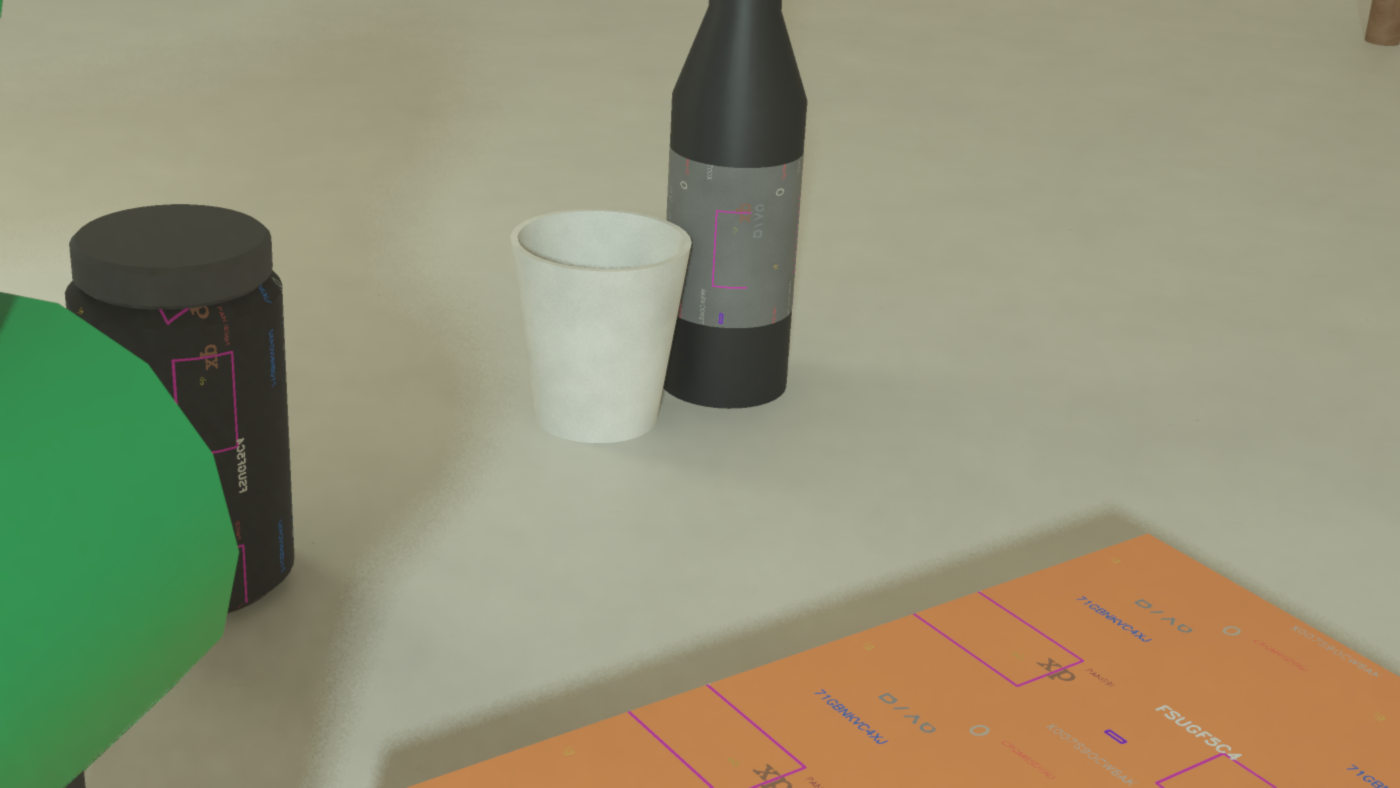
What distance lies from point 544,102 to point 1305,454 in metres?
0.630

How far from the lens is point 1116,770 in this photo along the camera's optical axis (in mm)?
537

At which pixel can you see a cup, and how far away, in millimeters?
(598, 317), 805 millimeters

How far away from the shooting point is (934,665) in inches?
22.93

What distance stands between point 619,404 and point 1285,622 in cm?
31.7

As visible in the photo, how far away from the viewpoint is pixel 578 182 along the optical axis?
45.74 inches

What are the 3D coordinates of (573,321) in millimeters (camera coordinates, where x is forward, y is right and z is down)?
(808, -53, -30)

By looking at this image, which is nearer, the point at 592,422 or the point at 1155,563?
the point at 1155,563

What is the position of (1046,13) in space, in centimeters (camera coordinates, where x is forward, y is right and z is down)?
(162.8, 29.4, -32.2)

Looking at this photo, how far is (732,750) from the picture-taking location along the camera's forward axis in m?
0.537

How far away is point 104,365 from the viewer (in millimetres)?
331

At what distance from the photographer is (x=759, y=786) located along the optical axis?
523mm

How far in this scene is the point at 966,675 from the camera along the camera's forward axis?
0.578 metres

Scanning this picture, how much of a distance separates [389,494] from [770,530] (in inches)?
6.17

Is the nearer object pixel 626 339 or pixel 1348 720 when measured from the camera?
pixel 1348 720

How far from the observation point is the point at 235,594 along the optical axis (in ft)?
2.263

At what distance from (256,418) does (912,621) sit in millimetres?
240

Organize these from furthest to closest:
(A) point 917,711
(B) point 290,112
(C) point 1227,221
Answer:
(B) point 290,112
(C) point 1227,221
(A) point 917,711
